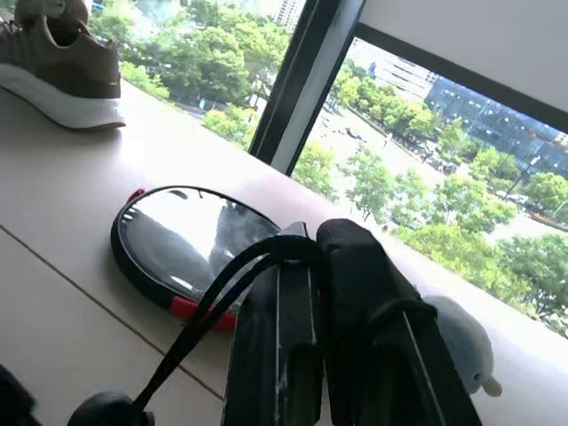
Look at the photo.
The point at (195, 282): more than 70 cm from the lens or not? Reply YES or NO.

NO.

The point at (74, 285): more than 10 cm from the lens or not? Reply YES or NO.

YES.

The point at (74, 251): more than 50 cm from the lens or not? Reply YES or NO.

NO.

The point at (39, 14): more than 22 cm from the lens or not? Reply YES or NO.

YES.

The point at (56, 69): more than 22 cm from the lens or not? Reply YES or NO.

YES.

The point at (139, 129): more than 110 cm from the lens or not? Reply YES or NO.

NO.

